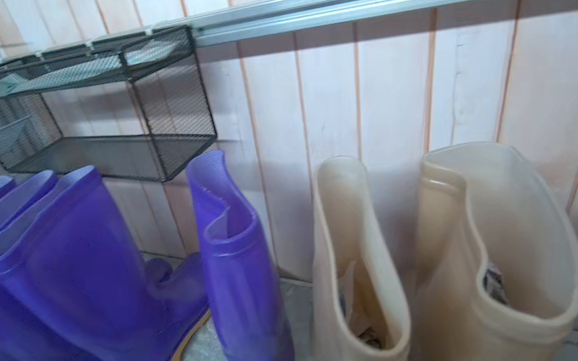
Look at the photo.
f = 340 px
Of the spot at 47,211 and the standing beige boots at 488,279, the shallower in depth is the standing beige boots at 488,279.
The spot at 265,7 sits 36.4 centimetres from the camera.
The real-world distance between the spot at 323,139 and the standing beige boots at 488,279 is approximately 30.2 centimetres.
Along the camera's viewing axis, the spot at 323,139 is 45.8 centimetres out.
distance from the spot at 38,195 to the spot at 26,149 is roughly 23.8 centimetres
